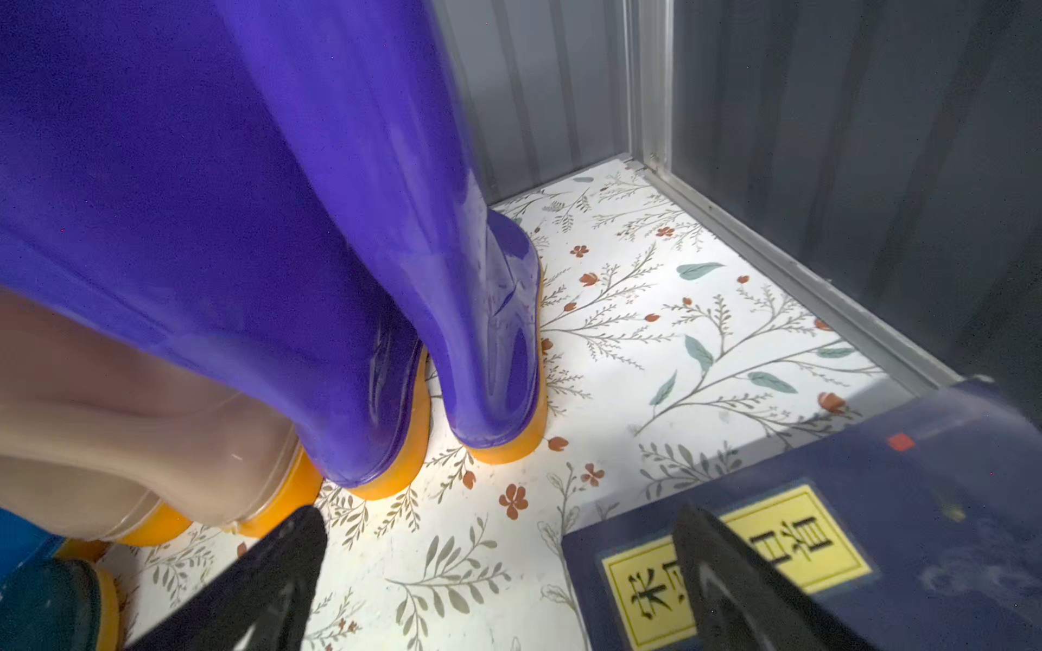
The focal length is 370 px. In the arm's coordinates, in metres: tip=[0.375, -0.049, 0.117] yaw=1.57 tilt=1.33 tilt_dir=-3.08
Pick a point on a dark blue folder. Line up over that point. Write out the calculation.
Dark blue folder: pixel (931, 478)
Spot straight below the gripper: (569, 628)
Gap right in the picture ≈ 0.151 m
Gap up in the picture ≈ 0.033 m
Picture right, in the arm's axes = (cos(yaw), sin(yaw)) = (cos(1.57), sin(1.57)) = (0.001, 1.000)
Picture up, in the arm's axes = (-sin(yaw), cos(yaw)) = (-1.000, 0.001)
Move = gap right × picture right + gap up × picture up = 0.151 × (0.001, 1.000) + 0.033 × (-1.000, 0.001) = (-0.033, 0.151) m
Target = tip + move = (0.375, -0.049) + (-0.033, 0.151) = (0.342, 0.102) m
Length of the move = √((-0.033)² + 0.151²) = 0.155 m
Lined up before moving (within 0.02 m)? 0.155 ≥ 0.02, so no
